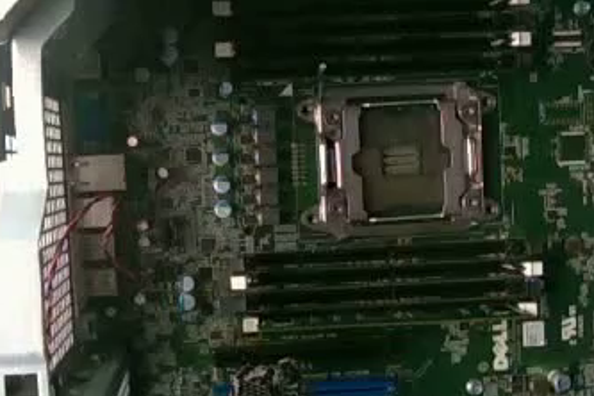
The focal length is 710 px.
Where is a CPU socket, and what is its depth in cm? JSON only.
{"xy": [402, 147], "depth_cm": 35.8}
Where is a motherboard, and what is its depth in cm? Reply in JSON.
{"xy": [373, 227], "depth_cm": 35.8}
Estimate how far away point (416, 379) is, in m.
0.365
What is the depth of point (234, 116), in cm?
35.6
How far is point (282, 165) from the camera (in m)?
0.358
